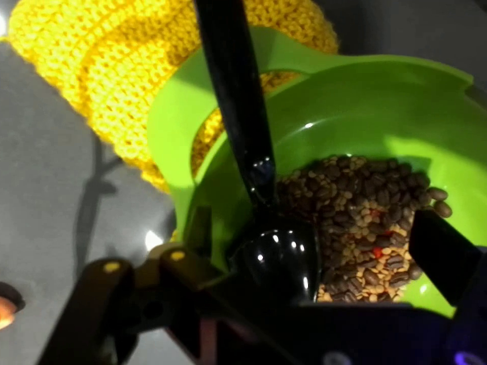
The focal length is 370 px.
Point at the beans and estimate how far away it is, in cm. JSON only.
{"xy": [379, 194], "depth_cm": 23.9}
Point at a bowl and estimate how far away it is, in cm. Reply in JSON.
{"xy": [376, 107], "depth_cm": 20.6}
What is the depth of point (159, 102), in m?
0.187
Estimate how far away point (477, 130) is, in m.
0.193
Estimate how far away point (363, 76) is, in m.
0.179
